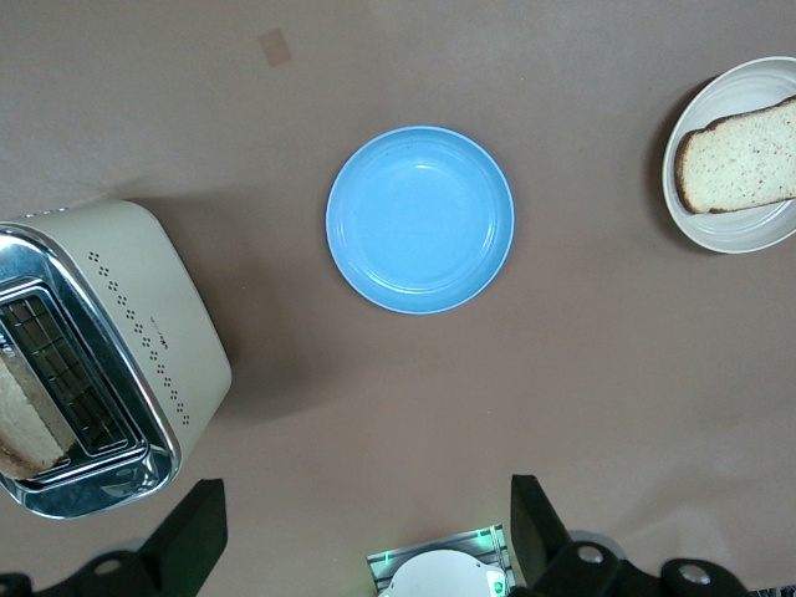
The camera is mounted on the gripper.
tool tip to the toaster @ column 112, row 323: 30 cm.
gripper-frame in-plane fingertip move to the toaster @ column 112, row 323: Left by 21 cm; up by 3 cm.
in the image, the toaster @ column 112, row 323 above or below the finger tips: Above.
